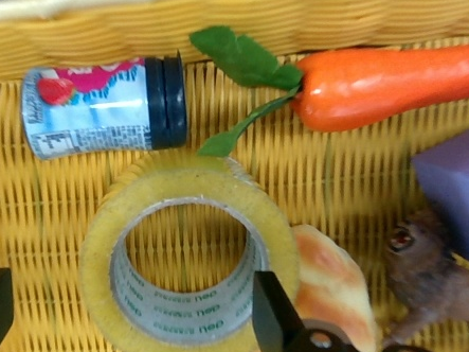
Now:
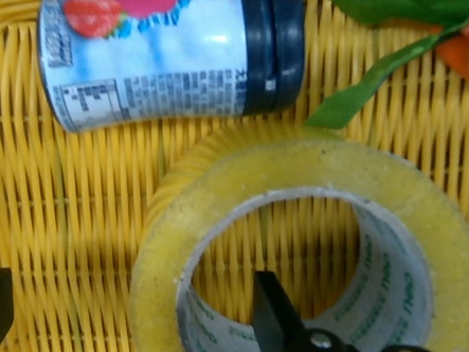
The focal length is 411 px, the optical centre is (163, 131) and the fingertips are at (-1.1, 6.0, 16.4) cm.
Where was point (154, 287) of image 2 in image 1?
[94, 259]
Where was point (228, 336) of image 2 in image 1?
[152, 296]
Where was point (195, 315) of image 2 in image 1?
[128, 281]
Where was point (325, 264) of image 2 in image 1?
[223, 248]
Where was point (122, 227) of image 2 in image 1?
[81, 221]
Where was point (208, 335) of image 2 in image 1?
[136, 294]
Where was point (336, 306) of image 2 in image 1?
[229, 277]
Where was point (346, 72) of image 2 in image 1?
[234, 116]
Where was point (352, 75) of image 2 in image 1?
[237, 118]
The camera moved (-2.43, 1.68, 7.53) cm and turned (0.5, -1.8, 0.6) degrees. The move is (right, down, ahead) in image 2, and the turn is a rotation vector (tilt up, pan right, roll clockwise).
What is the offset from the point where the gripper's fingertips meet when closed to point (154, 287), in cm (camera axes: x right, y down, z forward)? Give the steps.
In image 1: (94, 259)
Lens distortion: small
Corrected for the turn = (94, 259) rotated by (-0.5, 1.8, -0.6) degrees = (108, 263)
Shift in x = 108 − 154 = -46 px
Pixels from centre = 108 − 163 = -55 px
Depth = (focal length × move right − pixels from centre × move ahead) / shift = (411 × (-2.43) − (-55) × 7.53) / (-46) = (-998.73 − (-414.15)) / (-46) = -584.58 / (-46) = 12.7 cm
Right of the camera = (x − centre x) × depth / focal length = (154 − 163) × 12.7 / 411 = -0.3 cm
Down from the camera = (y − centre y) × depth / focal length = (287 − 131) × 12.7 / 411 = 4.8 cm
Offset = (right, down, depth) − fingertips = (-0.3, 4.8, 12.7) − (-1.1, 6.0, 16.4) = (0.8, -1.2, -3.7) cm
Between the fingers? maybe
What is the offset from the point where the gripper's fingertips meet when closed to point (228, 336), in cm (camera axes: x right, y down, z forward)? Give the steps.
In image 1: (152, 296)
Lens distortion: small
Corrected for the turn = (152, 296) rotated by (-0.5, 1.8, -0.6) degrees = (167, 300)
Shift in x = 167 − 228 = -61 px
Pixels from centre = 167 − 163 = 4 px
Depth = (focal length × move right − pixels from centre × move ahead) / shift = (411 × (-2.43) − 4 × 7.53) / (-61) = (-998.73 − 30.12) / (-61) = -1028.85 / (-61) = 16.9 cm
Right of the camera = (x − centre x) × depth / focal length = (228 − 163) × 16.9 / 411 = 2.7 cm
Down from the camera = (y − centre y) × depth / focal length = (336 − 131) × 16.9 / 411 = 8.4 cm
Offset = (right, down, depth) − fingertips = (2.7, 8.4, 16.9) − (-1.1, 6.0, 16.4) = (3.8, 2.4, 0.5) cm
Between the fingers? no
